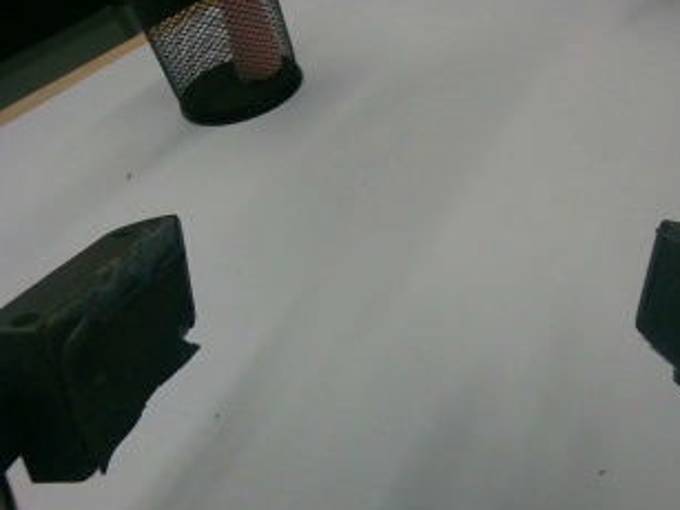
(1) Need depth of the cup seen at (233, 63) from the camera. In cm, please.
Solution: 29.3
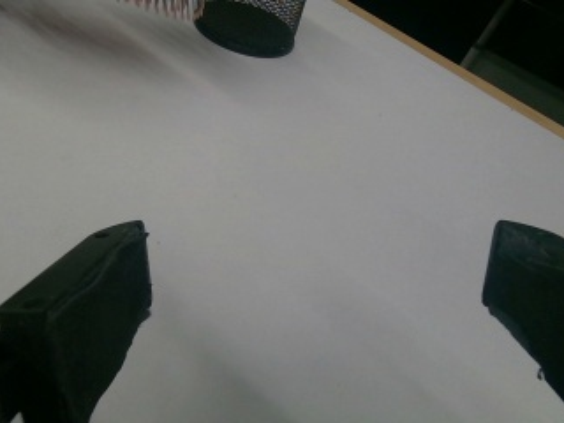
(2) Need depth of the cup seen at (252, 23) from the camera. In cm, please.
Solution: 29.3
